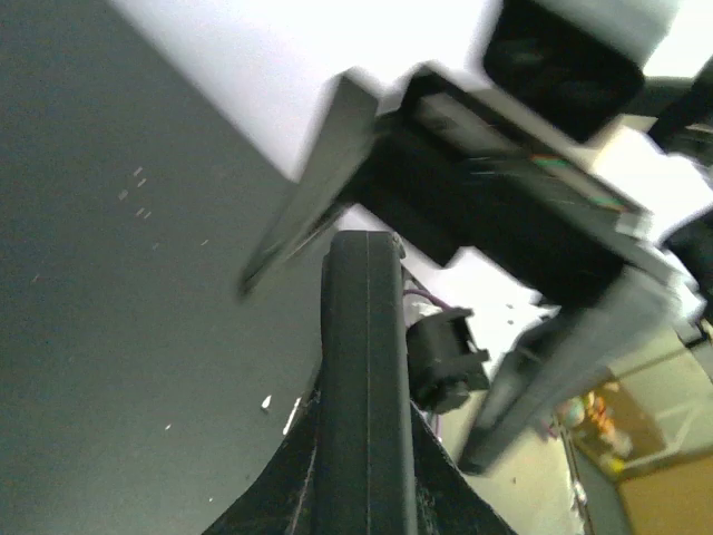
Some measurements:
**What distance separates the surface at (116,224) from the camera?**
38.3 centimetres

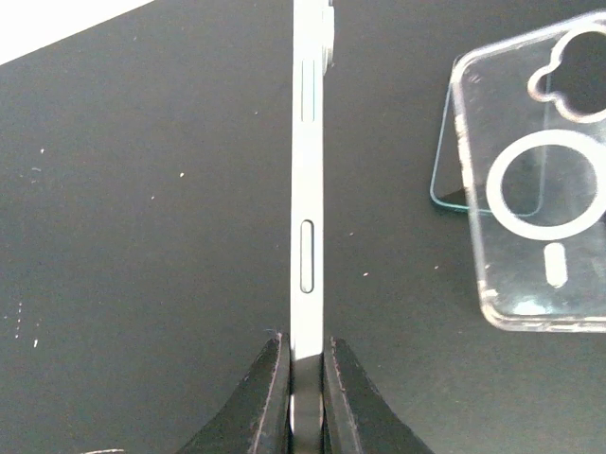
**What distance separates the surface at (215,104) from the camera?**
35.8 centimetres

